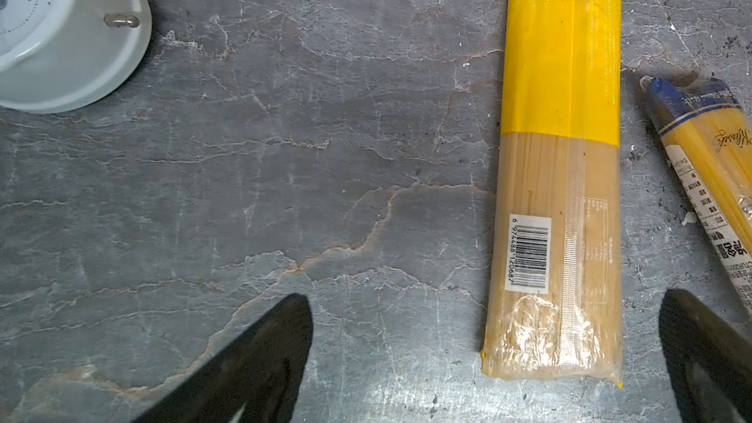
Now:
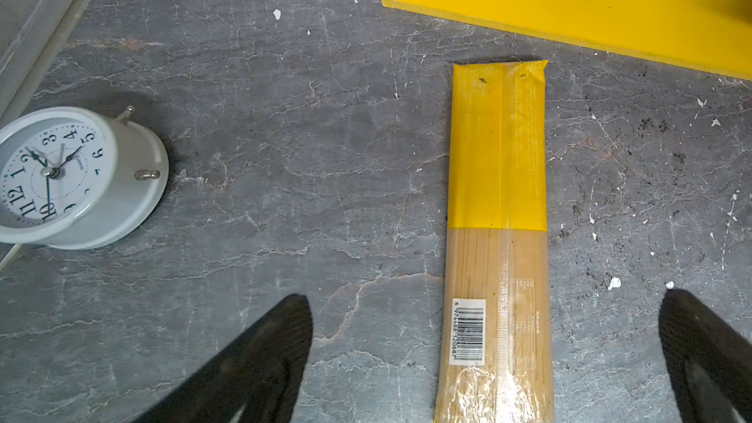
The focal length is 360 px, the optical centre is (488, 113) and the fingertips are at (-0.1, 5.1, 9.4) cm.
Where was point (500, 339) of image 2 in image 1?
[567, 266]
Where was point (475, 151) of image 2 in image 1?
[541, 43]
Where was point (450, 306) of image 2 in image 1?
[506, 222]
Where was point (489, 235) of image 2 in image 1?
[556, 143]
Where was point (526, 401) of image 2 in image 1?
[596, 339]
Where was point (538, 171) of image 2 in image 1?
[614, 76]
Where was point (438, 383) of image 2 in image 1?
[486, 311]
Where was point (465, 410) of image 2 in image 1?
[523, 344]
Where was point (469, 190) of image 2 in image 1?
[532, 89]
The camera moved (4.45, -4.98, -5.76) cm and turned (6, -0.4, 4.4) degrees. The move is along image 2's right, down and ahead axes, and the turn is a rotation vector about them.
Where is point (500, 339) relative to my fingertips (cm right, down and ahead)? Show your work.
Match in image 1: (567, 266)
Lens distortion: small
Without the rotation = (567, 266) rotated by (-6, 0.4, -4.4) degrees = (587, 306)
Shift in x = 587 - 500 = 87 px
Pixels from centre = 587 - 488 = 99 px
Depth = (focal length · move right - pixels from centre · move ahead) / shift = (360 · 4.45 - 99 · (-5.76)) / 87 = (1602 - (-570.24)) / 87 = 2172.24 / 87 = 25.0 cm
Right of the camera ≈ 0.9 cm
Down from the camera ≈ 14.8 cm
From the fingertips = (right, down, depth) - fingertips = (0.9, 14.8, 25.0) - (-0.1, 5.1, 9.4) = (1.0, 9.7, 15.6) cm
Between the fingers? no
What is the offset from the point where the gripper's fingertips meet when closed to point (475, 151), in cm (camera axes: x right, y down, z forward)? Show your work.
Match in image 1: (541, 43)
Lens distortion: small, but non-square pixels can throw off triangulation
Estimated depth ≈ 29.8 cm
Right of the camera ≈ -1.0 cm
Down from the camera ≈ 2.9 cm
From the fingertips = (right, down, depth) - fingertips = (-1.0, 2.9, 29.8) - (-0.1, 5.1, 9.4) = (-0.9, -2.2, 20.4) cm
Between the fingers? no
